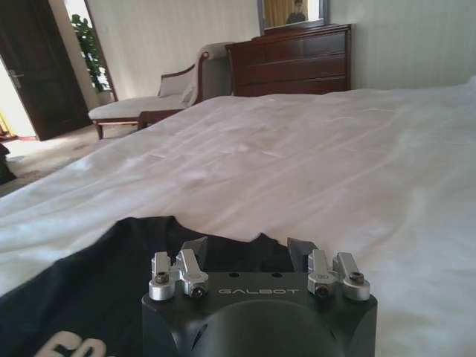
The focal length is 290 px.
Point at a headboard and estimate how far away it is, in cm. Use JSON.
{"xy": [296, 61], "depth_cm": 263.6}
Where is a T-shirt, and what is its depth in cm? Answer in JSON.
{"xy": [78, 310], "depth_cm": 32.6}
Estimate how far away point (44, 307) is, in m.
0.327
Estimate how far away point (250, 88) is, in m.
2.916
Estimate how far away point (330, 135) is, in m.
0.742
